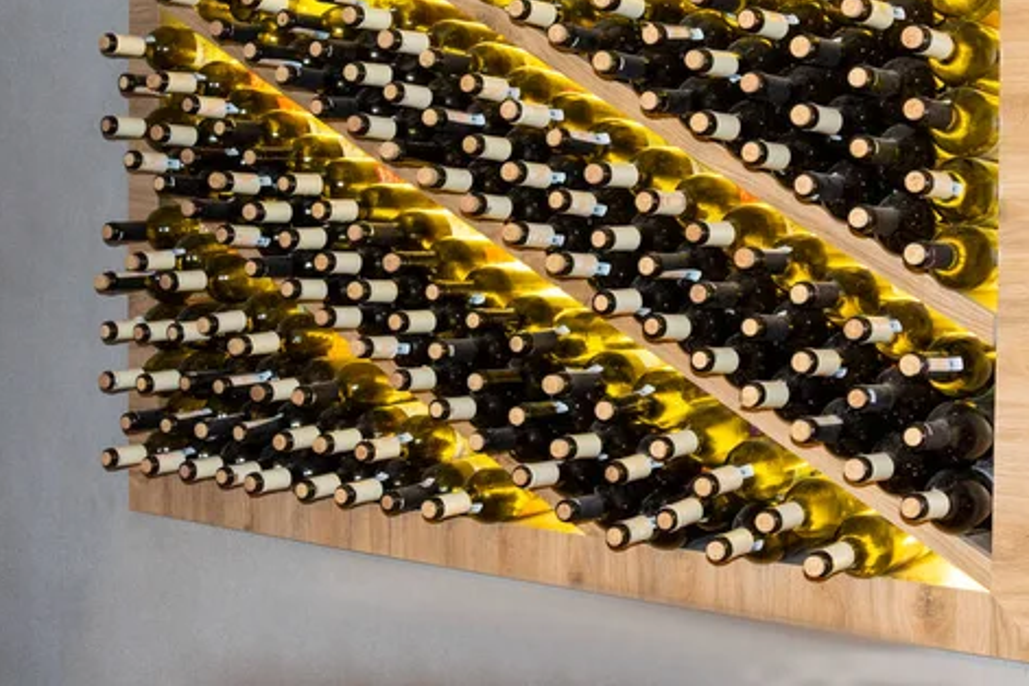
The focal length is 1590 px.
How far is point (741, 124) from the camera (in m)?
1.841
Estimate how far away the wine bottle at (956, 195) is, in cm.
179.1
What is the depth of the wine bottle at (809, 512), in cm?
193.9
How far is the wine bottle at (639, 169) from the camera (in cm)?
201.4
